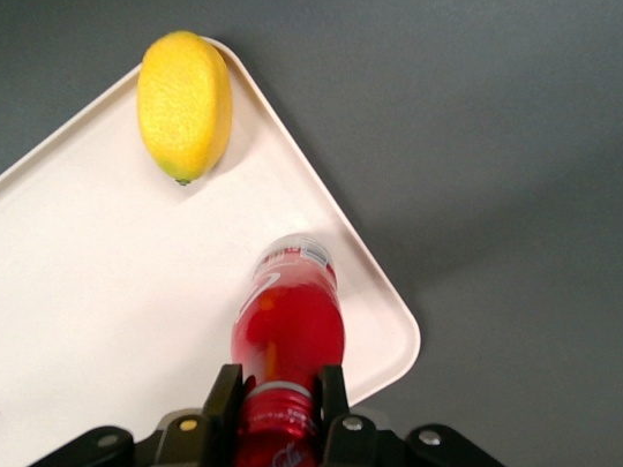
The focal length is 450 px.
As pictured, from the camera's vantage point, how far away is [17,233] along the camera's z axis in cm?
30.1

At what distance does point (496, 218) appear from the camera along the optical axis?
11.62 inches

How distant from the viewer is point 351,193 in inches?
11.54

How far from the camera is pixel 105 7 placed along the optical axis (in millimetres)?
274

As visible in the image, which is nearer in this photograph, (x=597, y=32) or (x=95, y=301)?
(x=597, y=32)

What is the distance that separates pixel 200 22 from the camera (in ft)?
0.90

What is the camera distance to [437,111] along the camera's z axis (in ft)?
0.93

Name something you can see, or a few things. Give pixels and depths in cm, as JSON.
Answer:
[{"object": "bottle", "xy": [289, 329], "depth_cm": 14.6}]

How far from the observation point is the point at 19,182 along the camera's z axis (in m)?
0.29

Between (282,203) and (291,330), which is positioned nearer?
(291,330)

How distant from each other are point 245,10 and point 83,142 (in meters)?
0.14

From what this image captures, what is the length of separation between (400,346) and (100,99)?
0.26 metres

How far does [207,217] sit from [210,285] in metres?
0.05

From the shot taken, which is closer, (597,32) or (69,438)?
(597,32)

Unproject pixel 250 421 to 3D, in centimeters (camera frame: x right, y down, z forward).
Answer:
(-1.5, 4.6, 10.8)

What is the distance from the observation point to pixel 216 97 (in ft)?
0.80

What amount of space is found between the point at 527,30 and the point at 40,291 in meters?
0.36

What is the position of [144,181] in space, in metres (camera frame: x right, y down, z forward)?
(-0.111, -0.034, 0.293)
